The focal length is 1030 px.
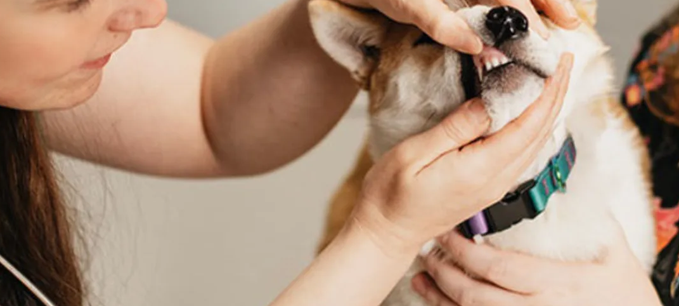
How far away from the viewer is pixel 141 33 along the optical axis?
1353 mm

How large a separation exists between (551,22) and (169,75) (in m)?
0.52

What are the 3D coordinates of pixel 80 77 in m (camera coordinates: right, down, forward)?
(-0.24, -0.07, 0.97)

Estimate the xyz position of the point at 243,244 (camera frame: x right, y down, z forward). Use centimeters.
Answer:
(-20, 19, 214)

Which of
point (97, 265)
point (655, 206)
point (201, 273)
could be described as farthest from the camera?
point (201, 273)

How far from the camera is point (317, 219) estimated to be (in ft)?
7.09

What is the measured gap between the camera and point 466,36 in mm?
968

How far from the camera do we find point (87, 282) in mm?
1265

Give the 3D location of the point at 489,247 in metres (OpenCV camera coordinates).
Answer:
(0.16, 0.10, 1.09)

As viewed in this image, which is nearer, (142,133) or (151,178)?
(142,133)

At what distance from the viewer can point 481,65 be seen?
3.31ft

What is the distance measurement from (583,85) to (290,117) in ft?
1.25

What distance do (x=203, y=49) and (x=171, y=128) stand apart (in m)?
0.13

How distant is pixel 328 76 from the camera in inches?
50.9

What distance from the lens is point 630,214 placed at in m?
1.23

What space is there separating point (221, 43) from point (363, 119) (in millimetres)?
781

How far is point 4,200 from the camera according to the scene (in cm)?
107

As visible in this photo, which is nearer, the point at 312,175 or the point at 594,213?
the point at 594,213

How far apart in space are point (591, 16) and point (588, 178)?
208 millimetres

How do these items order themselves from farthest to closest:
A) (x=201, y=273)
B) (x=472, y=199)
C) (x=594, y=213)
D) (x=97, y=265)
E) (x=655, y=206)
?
(x=201, y=273), (x=97, y=265), (x=655, y=206), (x=594, y=213), (x=472, y=199)

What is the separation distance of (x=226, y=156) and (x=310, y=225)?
2.48ft

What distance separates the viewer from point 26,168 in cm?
109

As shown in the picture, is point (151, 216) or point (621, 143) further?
point (151, 216)
